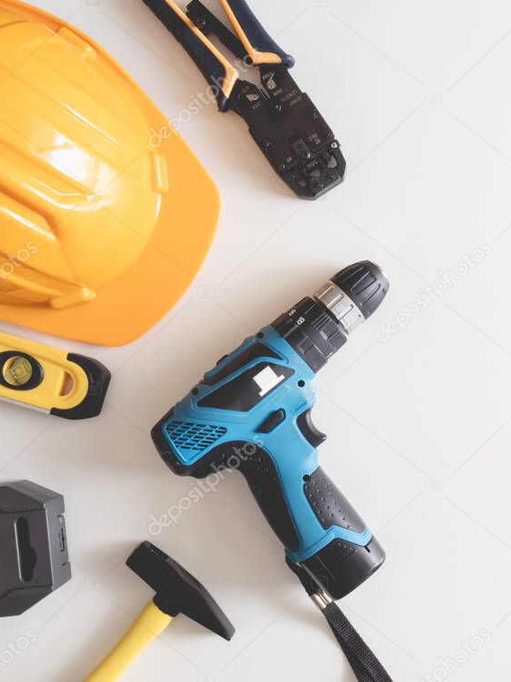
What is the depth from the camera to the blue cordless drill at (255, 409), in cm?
65.6
